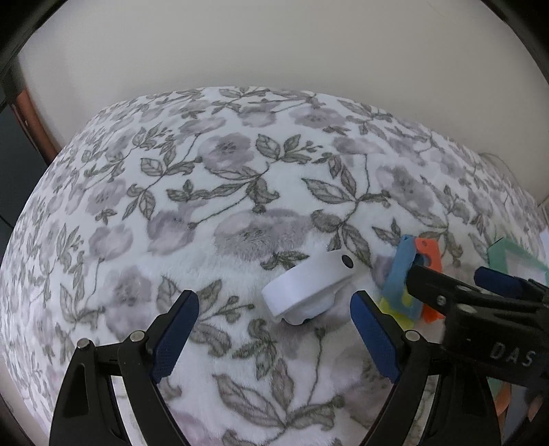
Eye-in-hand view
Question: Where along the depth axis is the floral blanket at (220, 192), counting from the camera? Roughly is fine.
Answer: 20 cm

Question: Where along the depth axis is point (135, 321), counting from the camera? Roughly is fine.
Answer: 14 cm

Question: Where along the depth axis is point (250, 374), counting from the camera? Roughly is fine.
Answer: 12 cm

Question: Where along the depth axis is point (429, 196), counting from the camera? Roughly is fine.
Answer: 19 cm

